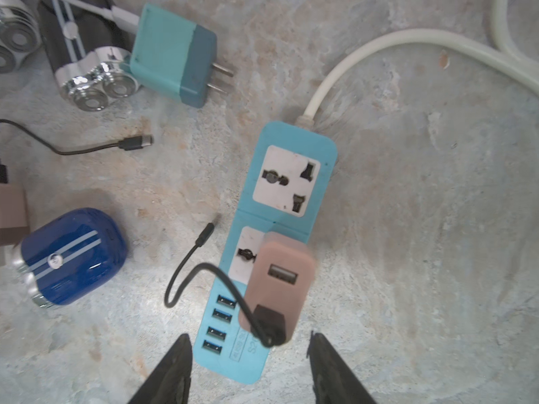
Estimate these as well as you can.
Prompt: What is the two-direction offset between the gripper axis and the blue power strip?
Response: Left 1.6 cm, then down 5.7 cm

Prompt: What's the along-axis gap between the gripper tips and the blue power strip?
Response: 3.6 cm

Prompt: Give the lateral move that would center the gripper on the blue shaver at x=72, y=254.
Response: Left 12.6 cm

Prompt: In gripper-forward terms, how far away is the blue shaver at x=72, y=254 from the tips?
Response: 6.8 cm

